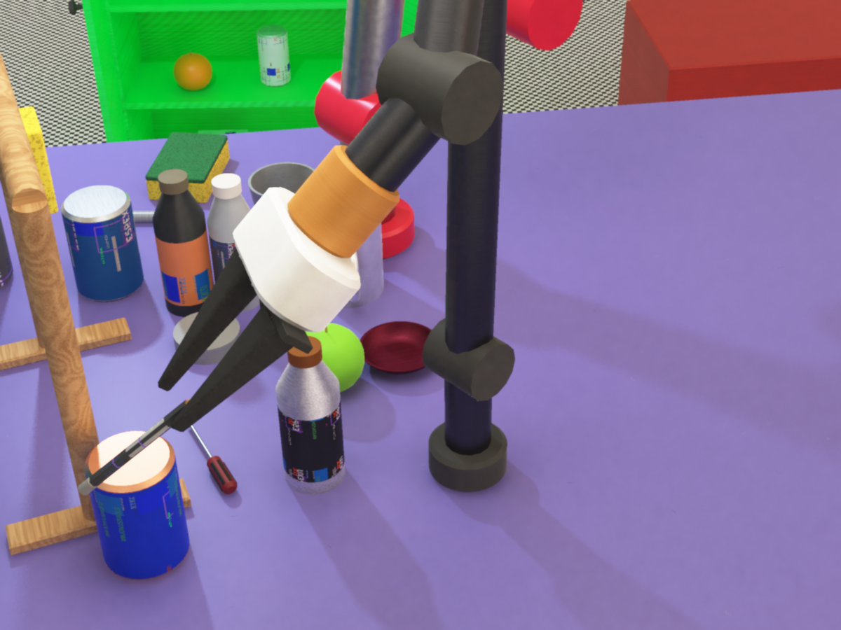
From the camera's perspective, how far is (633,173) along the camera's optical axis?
65.53 inches

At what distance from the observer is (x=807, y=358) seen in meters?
1.357

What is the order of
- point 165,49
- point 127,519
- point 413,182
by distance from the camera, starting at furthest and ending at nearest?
point 165,49 > point 413,182 > point 127,519

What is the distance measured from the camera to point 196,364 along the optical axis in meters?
1.364

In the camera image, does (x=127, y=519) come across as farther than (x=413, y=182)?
No

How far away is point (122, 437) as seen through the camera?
43.66 inches

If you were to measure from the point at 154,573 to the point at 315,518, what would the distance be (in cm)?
15.1

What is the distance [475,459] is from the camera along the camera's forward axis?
119.0 cm

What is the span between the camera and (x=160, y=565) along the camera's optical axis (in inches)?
44.03

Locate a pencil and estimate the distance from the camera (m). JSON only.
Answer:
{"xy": [130, 451], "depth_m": 0.928}

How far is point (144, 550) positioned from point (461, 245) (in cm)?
36.7

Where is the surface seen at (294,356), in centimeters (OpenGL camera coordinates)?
(-10.8, -3.6, -113.1)

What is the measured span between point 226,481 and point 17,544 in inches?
7.38

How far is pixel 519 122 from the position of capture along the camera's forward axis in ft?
5.829

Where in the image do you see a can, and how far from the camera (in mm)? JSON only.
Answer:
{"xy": [102, 243], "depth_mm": 1407}

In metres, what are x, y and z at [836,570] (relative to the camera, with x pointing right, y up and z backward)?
(0.354, -0.218, -1.123)

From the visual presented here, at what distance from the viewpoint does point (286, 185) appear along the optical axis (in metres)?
1.544

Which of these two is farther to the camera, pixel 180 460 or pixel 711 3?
pixel 711 3

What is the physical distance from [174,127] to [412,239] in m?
1.772
